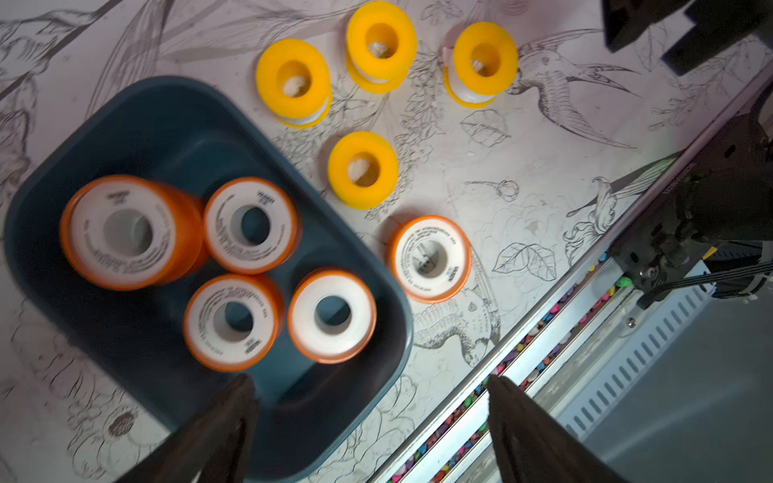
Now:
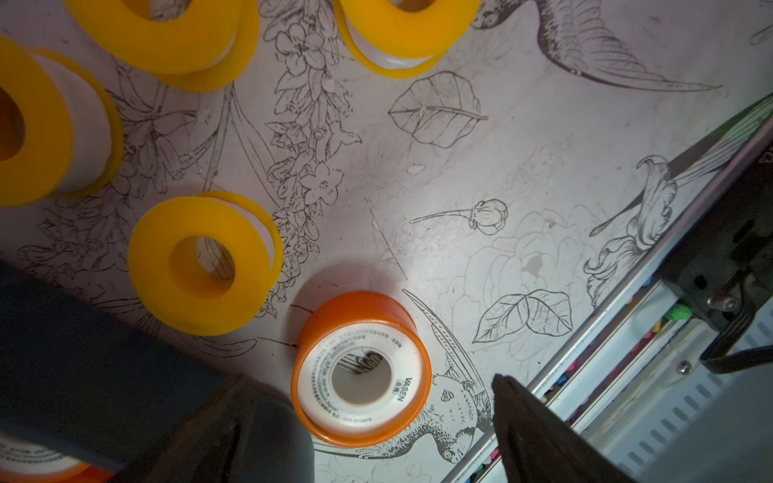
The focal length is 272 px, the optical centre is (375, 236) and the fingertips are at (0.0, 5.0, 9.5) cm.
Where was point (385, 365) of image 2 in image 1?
[443, 258]
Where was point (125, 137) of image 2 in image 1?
[331, 105]
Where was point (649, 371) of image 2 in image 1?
[608, 321]
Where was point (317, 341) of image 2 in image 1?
[412, 225]
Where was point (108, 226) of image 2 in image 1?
[307, 147]
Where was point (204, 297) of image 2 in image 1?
[357, 186]
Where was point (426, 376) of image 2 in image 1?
[467, 269]
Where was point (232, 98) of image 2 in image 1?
[386, 99]
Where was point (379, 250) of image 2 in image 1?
[444, 195]
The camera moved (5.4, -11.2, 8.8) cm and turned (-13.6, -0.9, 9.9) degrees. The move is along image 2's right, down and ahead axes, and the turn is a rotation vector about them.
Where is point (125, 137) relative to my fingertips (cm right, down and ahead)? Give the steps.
In image 1: (331, 105)
Lens distortion: small
Corrected for the turn = (331, 105) rotated by (13.6, 0.9, -9.9) degrees = (297, 26)
Shift in x = 297 − 125 = 172 px
Pixels from centre = 297 − 375 = -78 px
Depth = (focal length × move right − pixels from centre × move ahead) / shift = (272 × 5.4 − (-78) × 8.8) / 172 = (1468.8 − (-686.4)) / 172 = 2155.2 / 172 = 12.5 cm
Right of the camera ≈ -11.5 cm
Down from the camera ≈ -4.3 cm
From the fingertips = (right, down, depth) − fingertips = (-11.5, -4.3, 12.5) − (0.0, 5.0, 9.5) = (-11.5, -9.3, 3.0) cm
Between the fingers? no
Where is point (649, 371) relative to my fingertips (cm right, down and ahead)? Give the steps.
In image 1: (608, 321)
Lens distortion: small
Corrected for the turn = (608, 321) rotated by (13.6, 0.9, -9.9) degrees = (614, 214)
Shift in y = 214 − 371 = -157 px
Pixels from centre = 214 − 236 = -22 px
Depth = (focal length × move down − pixels from centre × move ahead) / shift = (272 × (-11.2) − (-22) × 8.8) / (-157) = (-3046.4 − (-193.6)) / (-157) = -2852.8 / (-157) = 18.2 cm
Right of the camera ≈ 18.5 cm
Down from the camera ≈ 8.5 cm
From the fingertips = (right, down, depth) − fingertips = (18.5, 8.5, 18.2) − (0.0, 5.0, 9.5) = (18.5, 3.5, 8.7) cm
Between the fingers? no
